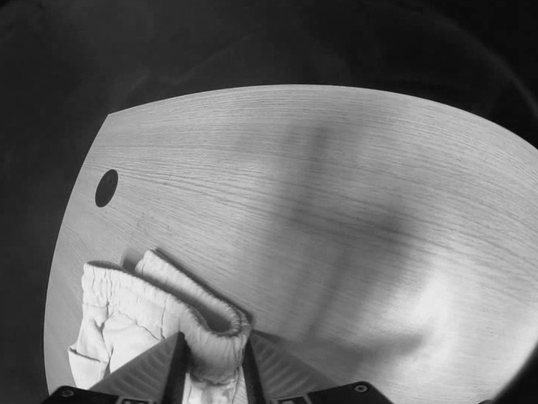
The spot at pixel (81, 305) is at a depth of 215 millimetres.
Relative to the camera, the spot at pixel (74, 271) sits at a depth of 245 millimetres.
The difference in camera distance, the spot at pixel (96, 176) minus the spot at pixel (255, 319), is 163 millimetres.
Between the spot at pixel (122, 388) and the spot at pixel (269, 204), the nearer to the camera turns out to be the spot at pixel (122, 388).
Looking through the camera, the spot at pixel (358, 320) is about 119 millimetres away.
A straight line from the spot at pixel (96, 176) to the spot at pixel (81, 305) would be 226 millimetres long.
